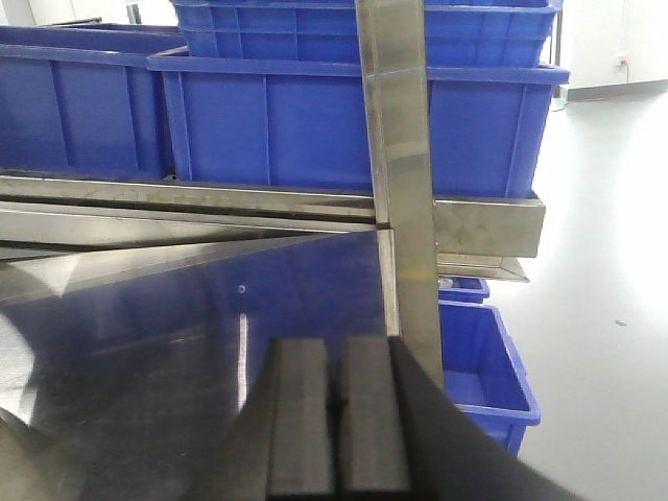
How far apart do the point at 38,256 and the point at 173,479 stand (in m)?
0.43

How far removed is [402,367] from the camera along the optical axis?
0.338ft

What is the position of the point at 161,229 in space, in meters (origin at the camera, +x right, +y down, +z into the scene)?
(-0.201, -0.004, 0.604)

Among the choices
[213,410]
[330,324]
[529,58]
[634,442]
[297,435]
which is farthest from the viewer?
[634,442]

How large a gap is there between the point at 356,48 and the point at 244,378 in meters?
0.38

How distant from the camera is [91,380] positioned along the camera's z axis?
35.7cm

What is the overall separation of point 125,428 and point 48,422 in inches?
2.06

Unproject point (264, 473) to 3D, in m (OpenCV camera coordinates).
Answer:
(-0.010, 0.035, 0.076)

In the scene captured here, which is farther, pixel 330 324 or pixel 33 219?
pixel 33 219

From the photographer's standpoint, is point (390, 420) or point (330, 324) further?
point (330, 324)

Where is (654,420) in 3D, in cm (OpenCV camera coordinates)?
(77.3, 45.1, 124.5)

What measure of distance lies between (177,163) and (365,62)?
0.28 meters

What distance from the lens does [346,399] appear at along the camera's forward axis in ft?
0.31

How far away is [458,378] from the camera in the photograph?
1241mm

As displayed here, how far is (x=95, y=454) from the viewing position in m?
0.31

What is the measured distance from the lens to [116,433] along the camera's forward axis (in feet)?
1.01

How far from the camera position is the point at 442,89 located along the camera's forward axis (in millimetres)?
561

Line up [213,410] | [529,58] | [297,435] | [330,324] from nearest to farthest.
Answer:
[297,435]
[213,410]
[330,324]
[529,58]

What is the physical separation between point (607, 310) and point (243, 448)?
185.0 centimetres

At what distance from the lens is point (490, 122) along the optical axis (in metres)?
0.57

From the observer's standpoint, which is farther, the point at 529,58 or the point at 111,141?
the point at 111,141

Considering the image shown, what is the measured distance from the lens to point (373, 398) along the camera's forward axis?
0.09m

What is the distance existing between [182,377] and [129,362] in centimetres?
5.0
